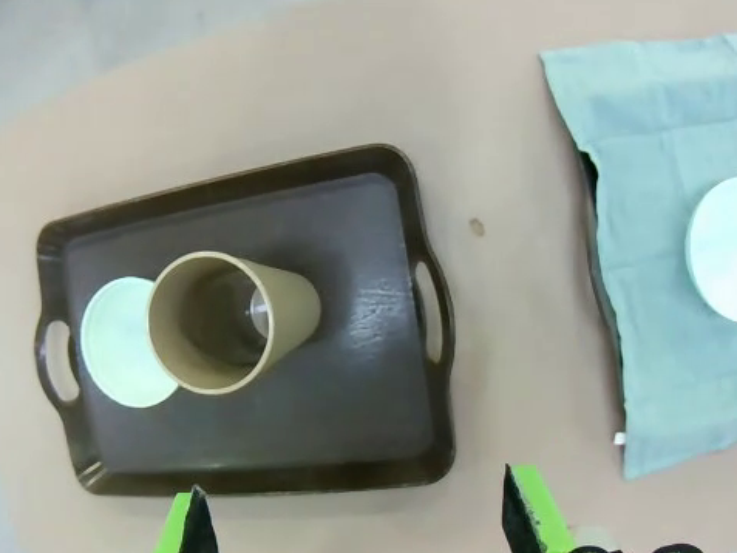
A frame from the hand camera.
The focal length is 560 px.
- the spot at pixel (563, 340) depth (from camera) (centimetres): 45.4
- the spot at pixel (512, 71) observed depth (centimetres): 45.8
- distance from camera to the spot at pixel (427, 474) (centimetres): 44.8
